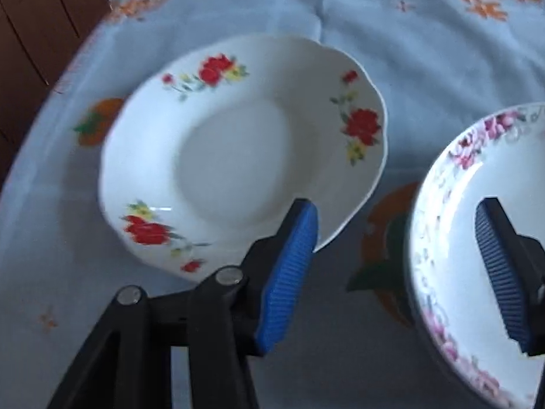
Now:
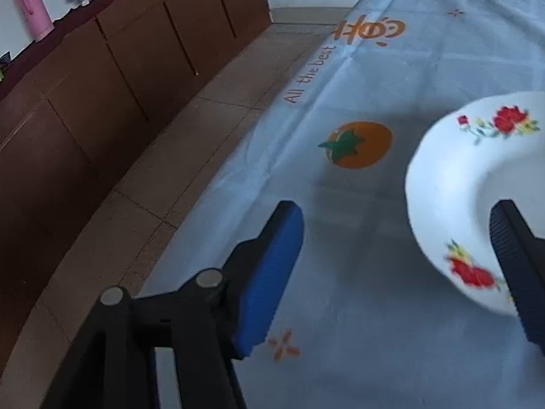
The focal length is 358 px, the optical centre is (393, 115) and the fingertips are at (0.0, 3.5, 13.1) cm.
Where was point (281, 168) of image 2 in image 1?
[46, 158]
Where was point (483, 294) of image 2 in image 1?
[153, 251]
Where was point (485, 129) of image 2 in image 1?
[191, 84]
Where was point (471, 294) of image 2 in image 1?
[138, 251]
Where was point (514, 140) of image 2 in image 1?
[222, 90]
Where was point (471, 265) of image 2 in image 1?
[150, 222]
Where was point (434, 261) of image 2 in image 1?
[113, 223]
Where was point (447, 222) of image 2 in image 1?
[136, 182]
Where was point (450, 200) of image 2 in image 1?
[145, 160]
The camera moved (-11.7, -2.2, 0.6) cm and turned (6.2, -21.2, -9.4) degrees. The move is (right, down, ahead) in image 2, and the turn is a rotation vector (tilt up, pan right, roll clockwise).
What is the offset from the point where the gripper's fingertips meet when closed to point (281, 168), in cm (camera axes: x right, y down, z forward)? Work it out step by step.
Match in image 1: (46, 158)
Lens distortion: too large to triangulate
Depth ≈ 27.3 cm
Right of the camera ≈ -8.9 cm
Down from the camera ≈ 4.2 cm
From the fingertips = (right, down, depth) − fingertips = (-8.9, 4.2, 27.3) − (0.0, 3.5, 13.1) = (-8.9, 0.7, 14.2) cm
Between the fingers? no
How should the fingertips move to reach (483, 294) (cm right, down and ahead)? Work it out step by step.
Match in image 1: (153, 251)
Lens distortion: too large to triangulate
Depth ≈ 15.6 cm
Right of the camera ≈ 4.4 cm
Down from the camera ≈ 8.8 cm
From the fingertips = (right, down, depth) − fingertips = (4.4, 8.8, 15.6) − (0.0, 3.5, 13.1) = (4.4, 5.3, 2.5) cm
Between the fingers? no
